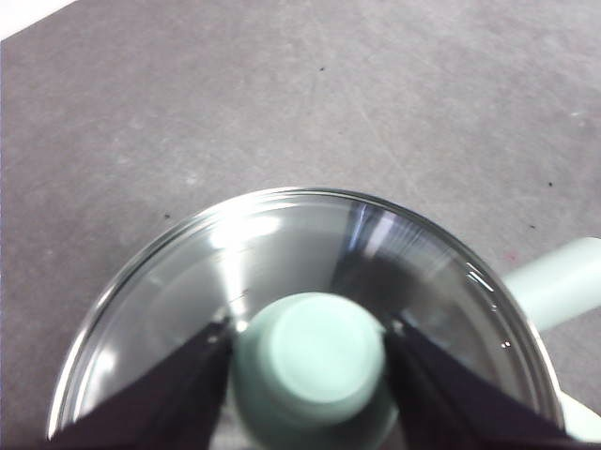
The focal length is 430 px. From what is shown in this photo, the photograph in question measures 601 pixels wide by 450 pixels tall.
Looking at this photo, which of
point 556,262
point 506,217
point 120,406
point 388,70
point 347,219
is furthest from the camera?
point 388,70

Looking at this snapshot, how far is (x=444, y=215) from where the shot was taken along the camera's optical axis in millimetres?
349

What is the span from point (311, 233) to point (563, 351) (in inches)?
9.12

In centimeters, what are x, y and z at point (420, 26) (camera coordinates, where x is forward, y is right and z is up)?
(48.3, 12.7, 22.4)

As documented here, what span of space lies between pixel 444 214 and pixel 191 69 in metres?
0.28

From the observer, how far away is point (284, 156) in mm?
374

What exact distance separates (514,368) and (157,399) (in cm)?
11.6

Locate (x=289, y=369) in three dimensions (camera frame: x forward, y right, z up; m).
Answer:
(0.099, -0.004, -0.034)

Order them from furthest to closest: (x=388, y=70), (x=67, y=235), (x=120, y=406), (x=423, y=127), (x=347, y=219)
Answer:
1. (x=388, y=70)
2. (x=423, y=127)
3. (x=67, y=235)
4. (x=347, y=219)
5. (x=120, y=406)

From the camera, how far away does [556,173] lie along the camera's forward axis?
14.85 inches

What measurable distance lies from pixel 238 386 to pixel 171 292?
58 mm

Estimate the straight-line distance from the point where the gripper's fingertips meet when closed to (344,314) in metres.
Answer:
0.02

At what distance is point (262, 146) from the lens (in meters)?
0.38

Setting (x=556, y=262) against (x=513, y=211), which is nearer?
(x=556, y=262)

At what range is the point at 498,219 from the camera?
1.145 ft

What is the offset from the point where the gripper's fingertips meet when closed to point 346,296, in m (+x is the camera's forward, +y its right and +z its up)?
(0.037, 0.013, 0.003)

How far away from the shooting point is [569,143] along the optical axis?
0.40 m

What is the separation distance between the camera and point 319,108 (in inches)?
16.03

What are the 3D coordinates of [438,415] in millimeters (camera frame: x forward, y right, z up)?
(82, 25, -37)

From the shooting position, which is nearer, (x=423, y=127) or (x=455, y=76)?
(x=423, y=127)

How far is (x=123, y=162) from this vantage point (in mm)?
361

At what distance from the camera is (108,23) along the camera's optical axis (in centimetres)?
45.8

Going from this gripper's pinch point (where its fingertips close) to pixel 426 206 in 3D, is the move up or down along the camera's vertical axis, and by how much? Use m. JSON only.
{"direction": "up", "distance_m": 0.045}

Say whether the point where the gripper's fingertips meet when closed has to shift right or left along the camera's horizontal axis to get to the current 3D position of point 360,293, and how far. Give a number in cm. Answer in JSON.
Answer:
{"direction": "right", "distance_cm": 1.9}

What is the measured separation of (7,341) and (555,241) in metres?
0.40

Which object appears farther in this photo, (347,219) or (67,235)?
(67,235)

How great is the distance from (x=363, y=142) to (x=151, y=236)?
19.9cm
